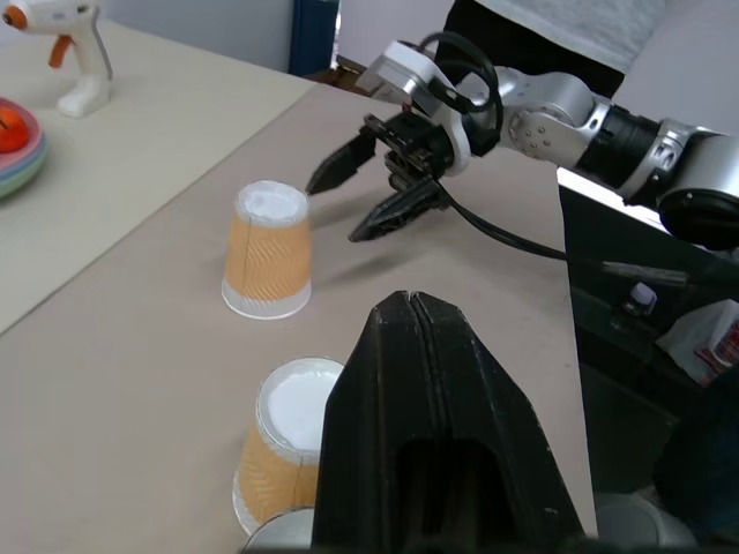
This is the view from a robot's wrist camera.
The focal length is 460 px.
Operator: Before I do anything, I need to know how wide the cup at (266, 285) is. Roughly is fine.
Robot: 0.06 meters
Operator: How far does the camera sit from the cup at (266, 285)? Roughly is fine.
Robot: 0.33 meters
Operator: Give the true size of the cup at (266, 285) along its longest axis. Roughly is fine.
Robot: 0.10 meters
